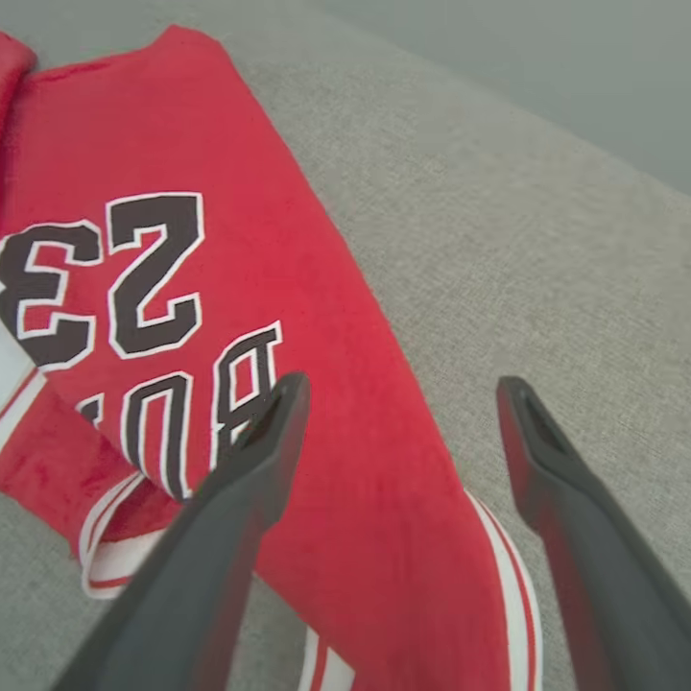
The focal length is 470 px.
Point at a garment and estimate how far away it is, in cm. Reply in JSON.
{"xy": [157, 126], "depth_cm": 24.6}
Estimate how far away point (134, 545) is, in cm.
17.3
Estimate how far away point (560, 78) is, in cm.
48.7
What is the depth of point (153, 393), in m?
0.177
